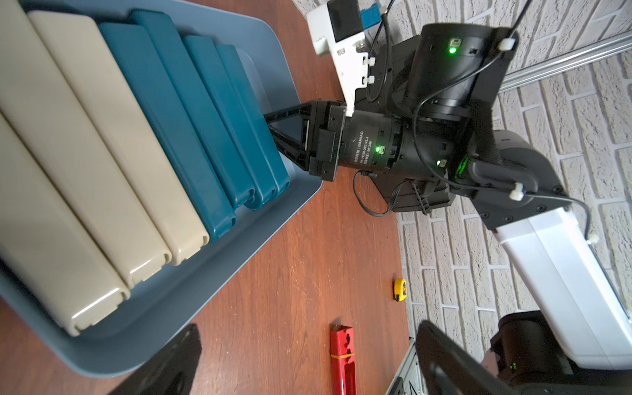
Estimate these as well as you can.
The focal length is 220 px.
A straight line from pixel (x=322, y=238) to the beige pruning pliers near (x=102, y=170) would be twenty-nine centimetres long.
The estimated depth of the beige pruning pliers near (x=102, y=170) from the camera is twelve centimetres.
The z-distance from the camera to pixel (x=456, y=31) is seventeen centimetres.
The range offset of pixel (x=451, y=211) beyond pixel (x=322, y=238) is thirty-six centimetres.
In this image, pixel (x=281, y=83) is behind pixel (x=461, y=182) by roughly seven centimetres.
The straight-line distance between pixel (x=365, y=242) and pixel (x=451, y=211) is forty centimetres.
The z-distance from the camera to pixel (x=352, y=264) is forty-four centimetres.
